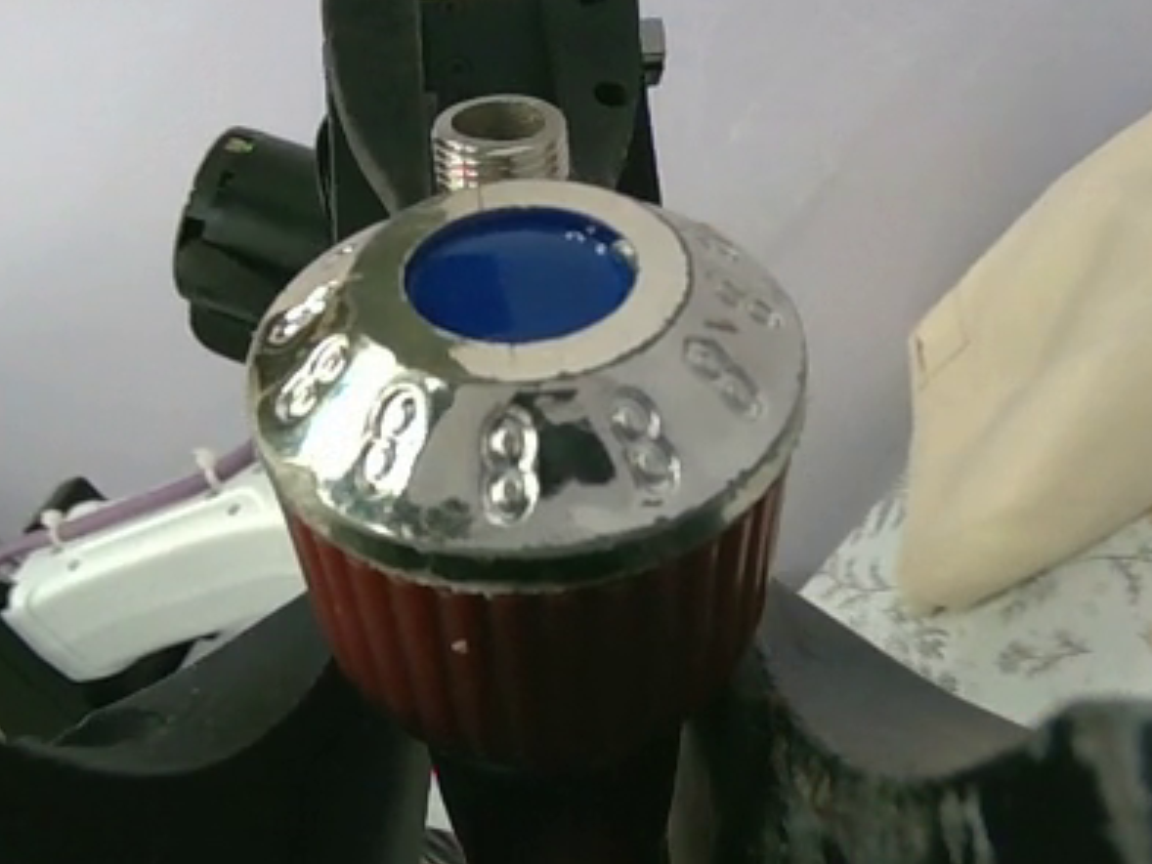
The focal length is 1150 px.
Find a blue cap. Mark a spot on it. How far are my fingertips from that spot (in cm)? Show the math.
Where the fingertips would meet: pixel (550, 517), depth ≈ 14.9 cm
Blue cap: pixel (502, 273), depth ≈ 8.4 cm
Forward = object depth − fingertip depth = 8.4 − 14.9 = -6.5 cm
Right of the fingertips ≈ -0.3 cm
Down from the fingertips ≈ -2.6 cm
Straight-line distance = √(forward² + right² + down²) = √((-6.5)² + (-0.3)² + (-2.6)²) = 7.0 cm
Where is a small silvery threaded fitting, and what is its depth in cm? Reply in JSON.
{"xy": [490, 139], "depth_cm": 17.1}
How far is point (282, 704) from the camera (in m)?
0.080
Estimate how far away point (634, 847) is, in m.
0.093
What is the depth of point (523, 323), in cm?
7.9
